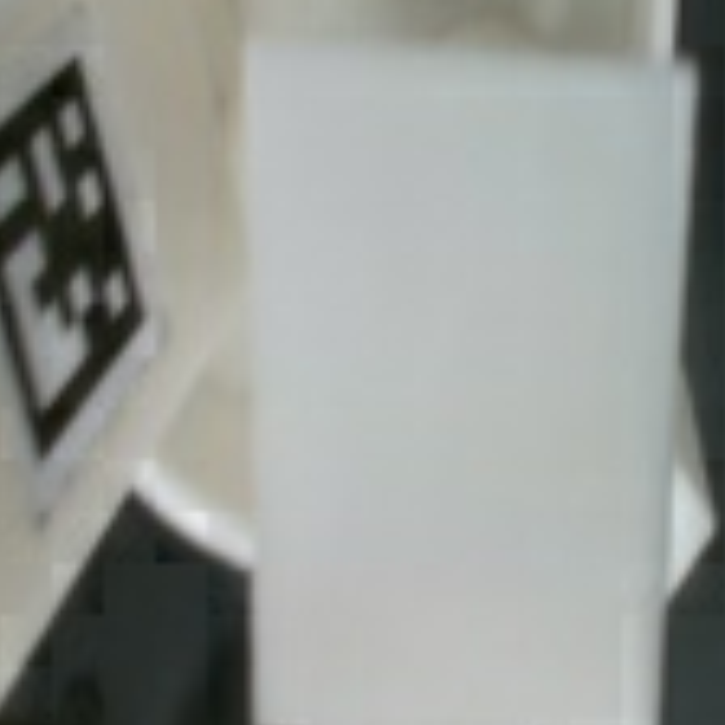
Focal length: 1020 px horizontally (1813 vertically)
camera-nearest of point (184, 249) and point (501, 339) ... point (501, 339)
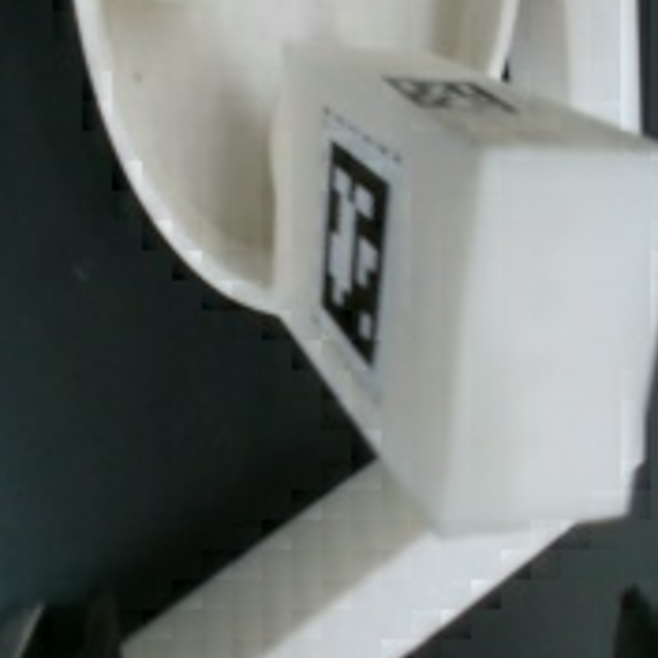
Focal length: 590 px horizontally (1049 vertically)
camera-nearest of point (155, 592) and point (16, 252) ... point (16, 252)
